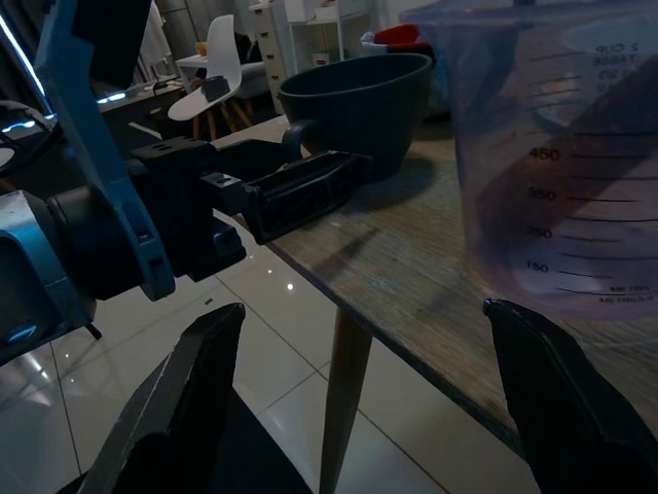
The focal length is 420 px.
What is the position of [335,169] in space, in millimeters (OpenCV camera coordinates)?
(3, -31, 184)

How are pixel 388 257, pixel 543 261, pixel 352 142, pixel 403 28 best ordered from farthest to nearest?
1. pixel 403 28
2. pixel 352 142
3. pixel 388 257
4. pixel 543 261

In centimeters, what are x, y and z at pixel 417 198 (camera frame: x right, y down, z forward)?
(4.8, -2.3, 22.8)

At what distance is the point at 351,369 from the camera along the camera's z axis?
1.484 feet

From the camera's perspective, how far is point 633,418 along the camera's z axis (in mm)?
67

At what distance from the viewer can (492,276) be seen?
156 millimetres

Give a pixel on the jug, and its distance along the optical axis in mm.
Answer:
(575,155), 108 mm

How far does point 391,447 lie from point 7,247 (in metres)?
0.865

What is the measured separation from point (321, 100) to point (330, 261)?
87mm

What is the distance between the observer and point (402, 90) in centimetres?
22.2

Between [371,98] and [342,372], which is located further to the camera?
[342,372]

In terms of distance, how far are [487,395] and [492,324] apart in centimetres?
3.3

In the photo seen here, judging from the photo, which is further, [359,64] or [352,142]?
[359,64]

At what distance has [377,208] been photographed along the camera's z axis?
22.6 centimetres

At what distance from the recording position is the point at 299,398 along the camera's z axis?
100.0cm

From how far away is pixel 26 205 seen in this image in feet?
0.482

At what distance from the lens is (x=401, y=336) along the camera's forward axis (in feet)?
0.483

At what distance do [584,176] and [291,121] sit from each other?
6.70 inches
